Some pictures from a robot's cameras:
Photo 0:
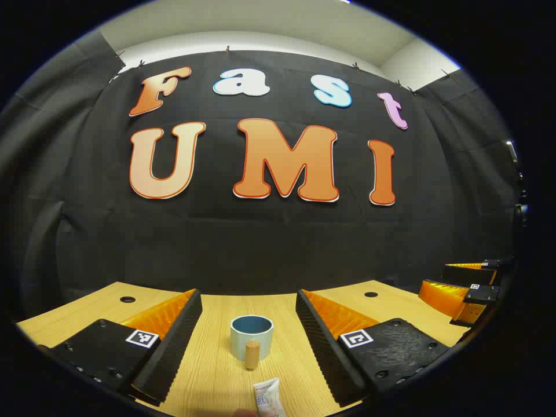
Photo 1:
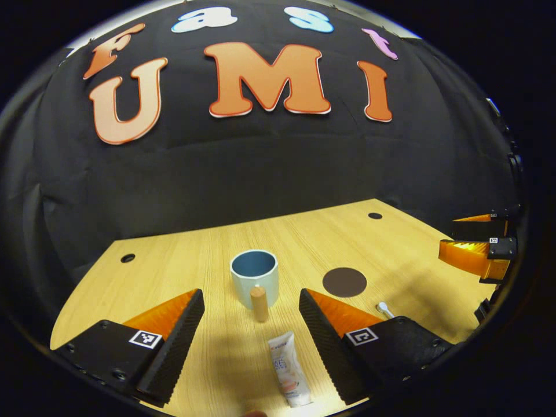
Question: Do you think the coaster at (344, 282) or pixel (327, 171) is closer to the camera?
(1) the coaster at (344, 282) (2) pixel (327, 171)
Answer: 1

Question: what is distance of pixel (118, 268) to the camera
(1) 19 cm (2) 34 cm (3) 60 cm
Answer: 2

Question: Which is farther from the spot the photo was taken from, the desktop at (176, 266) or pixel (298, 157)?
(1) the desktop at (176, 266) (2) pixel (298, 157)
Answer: 2

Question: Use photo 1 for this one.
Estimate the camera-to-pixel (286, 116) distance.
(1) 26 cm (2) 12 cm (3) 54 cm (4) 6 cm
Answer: 3

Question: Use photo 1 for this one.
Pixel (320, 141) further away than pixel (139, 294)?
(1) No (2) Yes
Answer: 2

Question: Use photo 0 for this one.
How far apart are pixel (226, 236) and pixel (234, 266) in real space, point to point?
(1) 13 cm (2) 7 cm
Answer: 1

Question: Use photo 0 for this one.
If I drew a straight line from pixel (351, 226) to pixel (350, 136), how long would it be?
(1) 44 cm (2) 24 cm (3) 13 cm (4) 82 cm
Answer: 1

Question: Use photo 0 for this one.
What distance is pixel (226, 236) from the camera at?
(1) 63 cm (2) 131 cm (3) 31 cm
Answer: 1

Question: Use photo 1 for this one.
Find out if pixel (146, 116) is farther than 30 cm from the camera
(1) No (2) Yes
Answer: 2

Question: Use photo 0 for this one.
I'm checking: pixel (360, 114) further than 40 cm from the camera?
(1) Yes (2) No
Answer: 1

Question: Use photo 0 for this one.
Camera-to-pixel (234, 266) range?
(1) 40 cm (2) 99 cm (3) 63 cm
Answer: 3

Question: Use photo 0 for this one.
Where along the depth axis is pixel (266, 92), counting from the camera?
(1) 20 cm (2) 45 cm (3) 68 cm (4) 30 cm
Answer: 3

